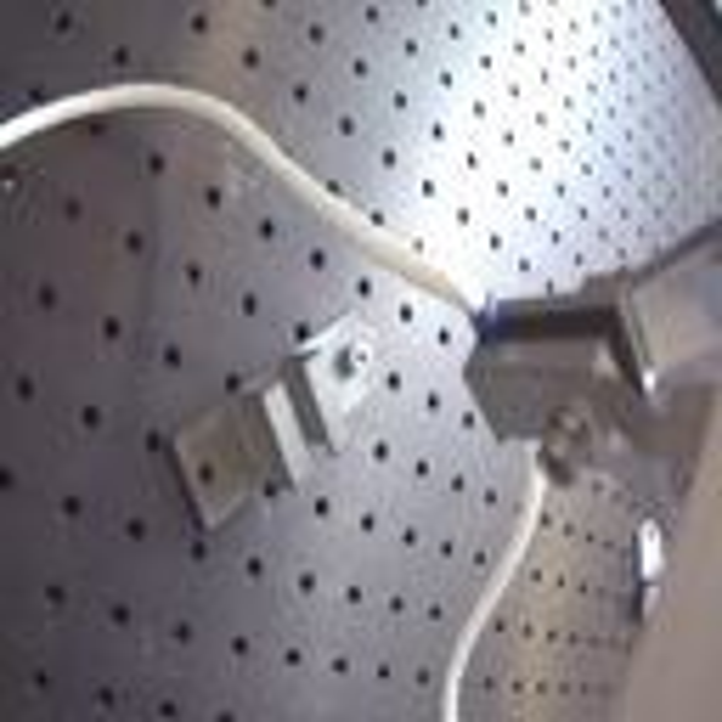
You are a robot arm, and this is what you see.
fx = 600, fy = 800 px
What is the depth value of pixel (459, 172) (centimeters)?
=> About 29.1 cm from the camera.
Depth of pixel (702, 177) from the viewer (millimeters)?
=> The camera is 479 mm from pixel (702, 177).
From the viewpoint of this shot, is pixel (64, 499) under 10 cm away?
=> No.
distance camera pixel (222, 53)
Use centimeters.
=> Somewhere near 21.8 cm.
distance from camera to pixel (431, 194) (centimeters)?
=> About 28.5 cm.
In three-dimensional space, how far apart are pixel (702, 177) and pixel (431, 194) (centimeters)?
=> It comes to 34.6 cm.
